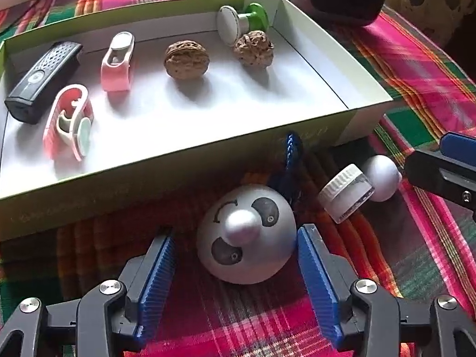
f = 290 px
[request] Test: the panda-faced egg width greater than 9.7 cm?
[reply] no
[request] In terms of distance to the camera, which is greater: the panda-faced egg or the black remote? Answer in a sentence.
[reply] Out of the panda-faced egg and the black remote, the one further from the camera is the black remote.
